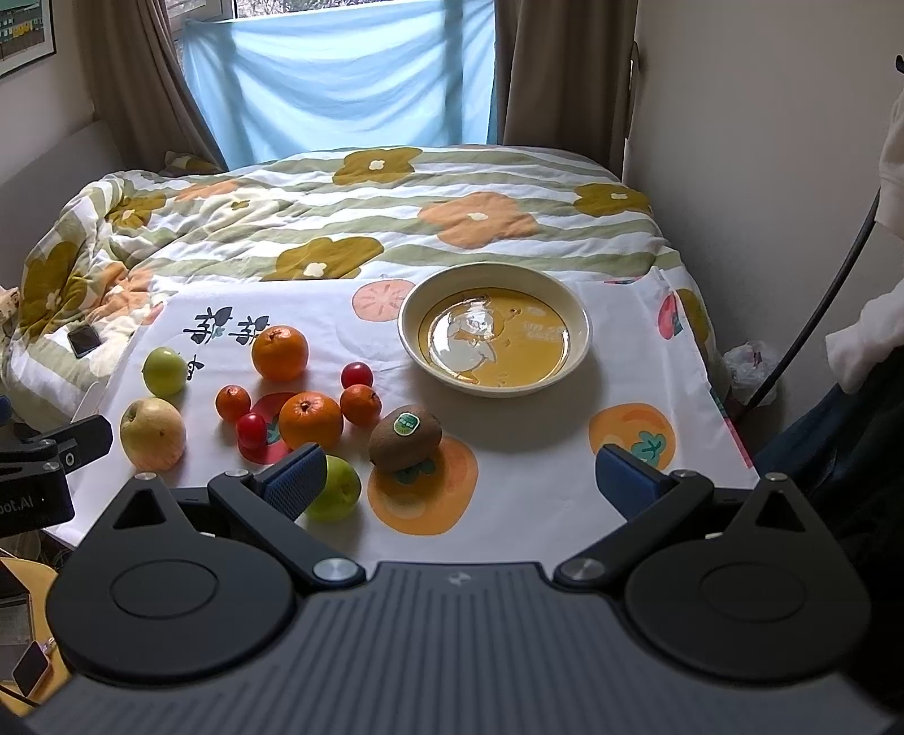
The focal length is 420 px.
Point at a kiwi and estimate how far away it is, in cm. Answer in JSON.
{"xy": [403, 442], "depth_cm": 33.2}
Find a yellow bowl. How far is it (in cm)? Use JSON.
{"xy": [450, 281], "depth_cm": 49.7}
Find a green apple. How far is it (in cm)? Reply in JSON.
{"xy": [340, 493], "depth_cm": 29.3}
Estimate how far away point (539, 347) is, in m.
0.442
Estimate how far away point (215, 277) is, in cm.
90.0
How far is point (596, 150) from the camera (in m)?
1.476
